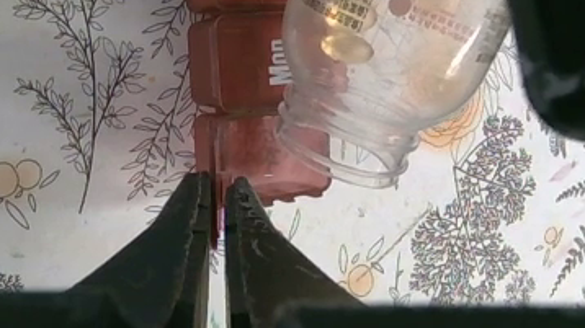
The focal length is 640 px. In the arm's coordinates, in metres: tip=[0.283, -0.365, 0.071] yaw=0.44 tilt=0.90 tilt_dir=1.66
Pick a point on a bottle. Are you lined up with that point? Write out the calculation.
Bottle: at (397, 13)
Going straight down, the gripper lands at: (146, 160)
Gap right in the image ≈ 0.029 m
Gap up in the image ≈ 0.039 m
Image right, in the arm's axes = (cos(yaw), sin(yaw)) = (cos(0.44), sin(0.44)) = (0.905, 0.426)
Image up, in the arm's axes = (-sin(yaw), cos(yaw)) = (-0.426, 0.905)
Move = gap right · image right + gap up · image up = 0.029 · (0.905, 0.426) + 0.039 · (-0.426, 0.905) = (0.010, 0.048) m
Target = tip + move = (0.283, -0.365) + (0.010, 0.048) = (0.293, -0.317) m
Length of the move = √(0.010² + 0.048²) = 0.049 m
Lined up (within 0.02 m)? 0.049 ≥ 0.02, so no
